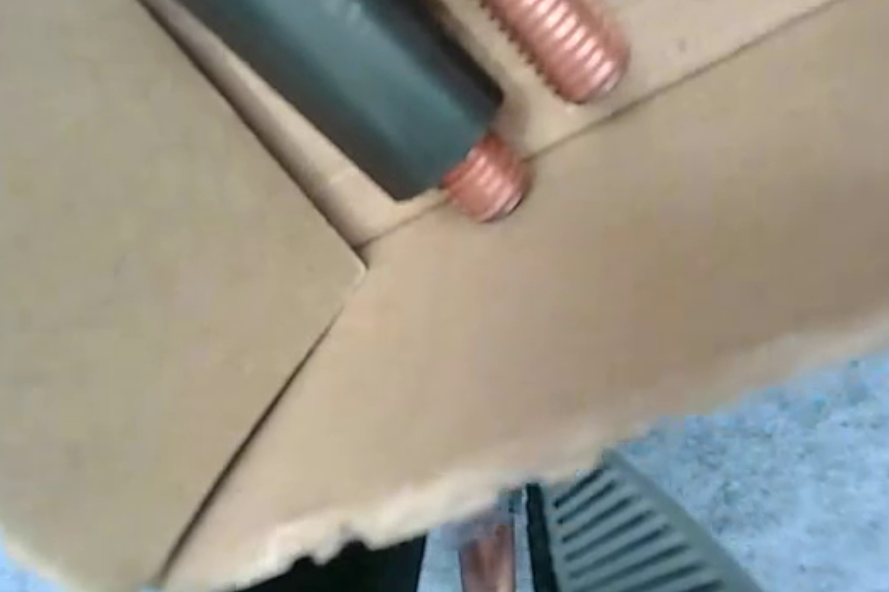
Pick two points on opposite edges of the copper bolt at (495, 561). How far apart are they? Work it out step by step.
Actual size ≈ 1.1 cm
Endpoints: (460, 563), (516, 560)
Apparent size = sqrt((516 - 460)^2 + (563 - 560)^2) = 56 px
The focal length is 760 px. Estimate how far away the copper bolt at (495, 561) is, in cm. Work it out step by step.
Depth = focal length * actual size / apparent size = 760 * 1.1 / 56 = 14.9 cm
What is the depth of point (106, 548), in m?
0.07
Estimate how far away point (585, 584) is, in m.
0.09
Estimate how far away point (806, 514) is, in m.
0.13
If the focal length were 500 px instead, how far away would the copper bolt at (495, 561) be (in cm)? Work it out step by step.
Depth = focal length * actual size / apparent size = 500 * 1.1 / 56 = 9.8 cm
